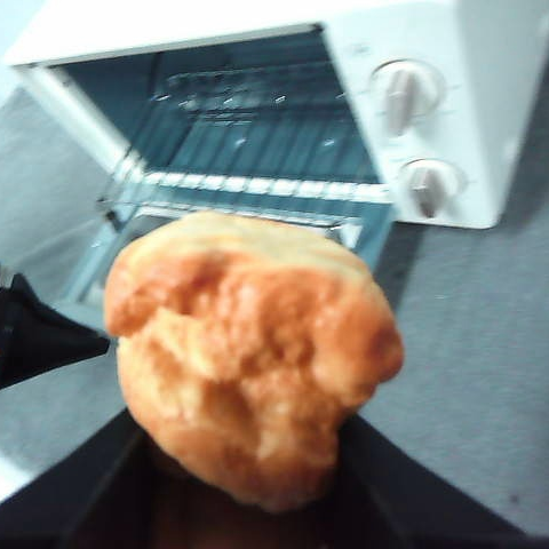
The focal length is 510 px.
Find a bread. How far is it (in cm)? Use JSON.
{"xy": [253, 356], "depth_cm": 7.8}
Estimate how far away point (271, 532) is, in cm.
8.5
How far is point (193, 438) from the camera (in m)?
0.076
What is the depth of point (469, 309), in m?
0.348
